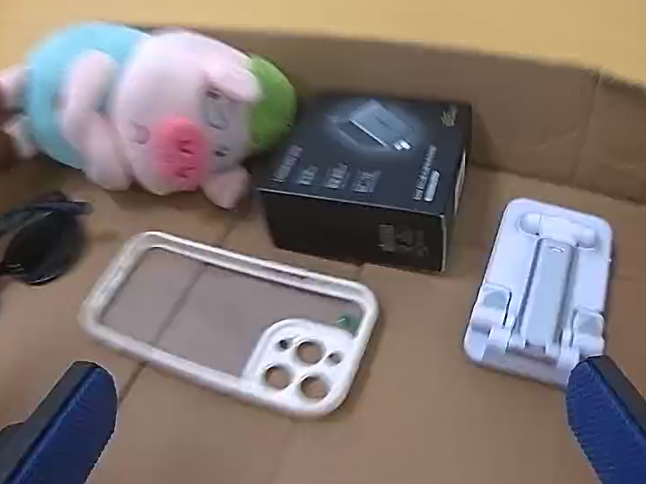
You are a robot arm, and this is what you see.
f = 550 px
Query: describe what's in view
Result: Several small items are laid out in a cardboard box, including a stuffed toy pig, a printed product box, a phone case, a folded stand and part of a pair of sunglasses. Two blue gripper fingers show at the bottom corners.
Query: Please work out how wide the black carton @ (370, 177) is. Measure in cm. Number only.
Result: 10.5
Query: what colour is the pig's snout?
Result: The pig's snout is a bright pink.
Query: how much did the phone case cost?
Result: Can't tell from the photo.
Query: Find the distance between the black carton @ (370, 177) and the camera. Measure in cm. Number only.
Result: 27.8
